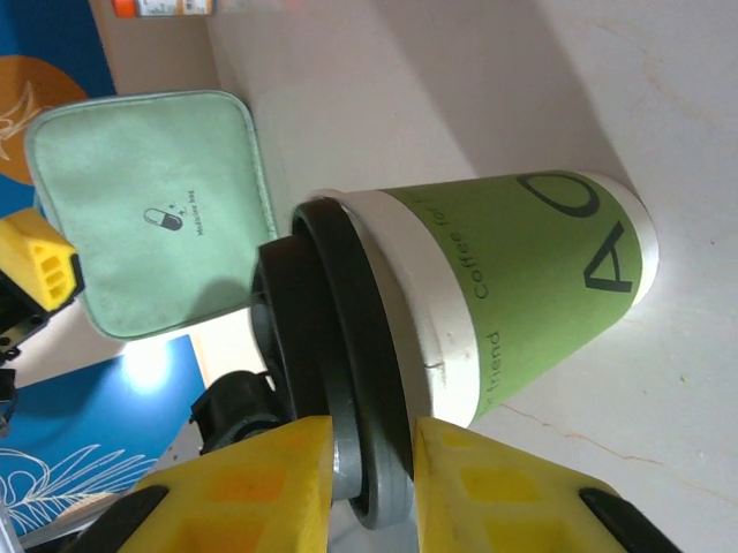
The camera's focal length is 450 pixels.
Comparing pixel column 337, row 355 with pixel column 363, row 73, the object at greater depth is pixel column 363, row 73.
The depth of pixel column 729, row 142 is 13 cm.
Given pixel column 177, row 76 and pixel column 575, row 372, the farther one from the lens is pixel column 177, row 76.
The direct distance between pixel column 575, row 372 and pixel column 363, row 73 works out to 22 cm.
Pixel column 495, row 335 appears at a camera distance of 11 cm.
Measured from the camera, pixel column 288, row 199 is 50 cm away.
